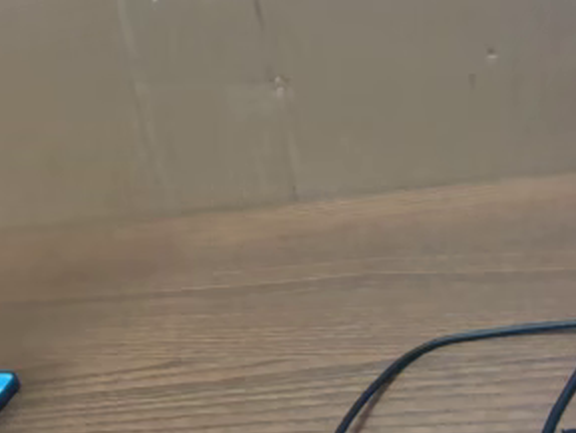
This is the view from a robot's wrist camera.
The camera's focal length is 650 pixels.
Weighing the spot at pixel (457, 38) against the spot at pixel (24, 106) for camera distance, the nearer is the spot at pixel (457, 38).
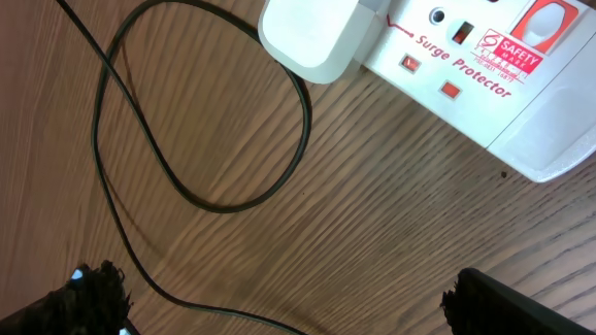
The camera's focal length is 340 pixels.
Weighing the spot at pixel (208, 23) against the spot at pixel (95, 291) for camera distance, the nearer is the spot at pixel (95, 291).
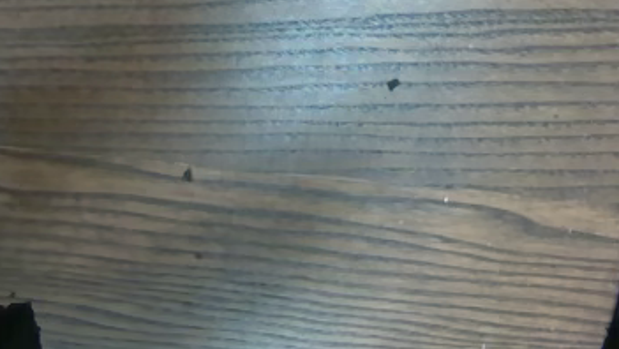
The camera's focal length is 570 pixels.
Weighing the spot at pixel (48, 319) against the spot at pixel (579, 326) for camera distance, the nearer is the spot at pixel (48, 319).
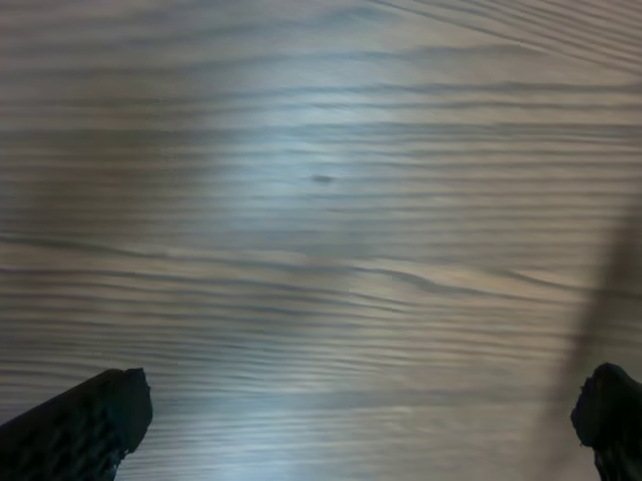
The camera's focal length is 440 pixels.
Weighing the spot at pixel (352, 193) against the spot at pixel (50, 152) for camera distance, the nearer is the spot at pixel (50, 152).
